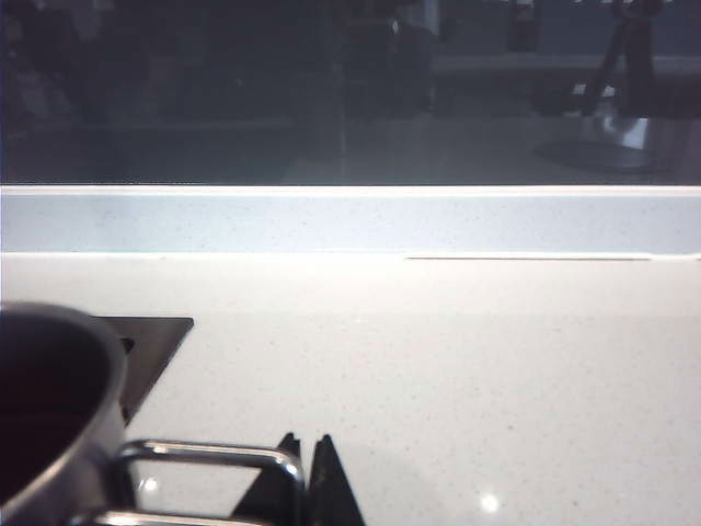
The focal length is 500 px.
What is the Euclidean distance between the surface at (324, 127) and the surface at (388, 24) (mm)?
85 mm

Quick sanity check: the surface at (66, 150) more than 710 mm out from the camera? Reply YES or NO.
NO

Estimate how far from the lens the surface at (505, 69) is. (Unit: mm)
366 mm

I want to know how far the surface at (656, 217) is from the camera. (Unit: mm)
377 mm

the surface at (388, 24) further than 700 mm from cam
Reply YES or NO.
NO

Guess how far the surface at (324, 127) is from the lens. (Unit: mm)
385 mm

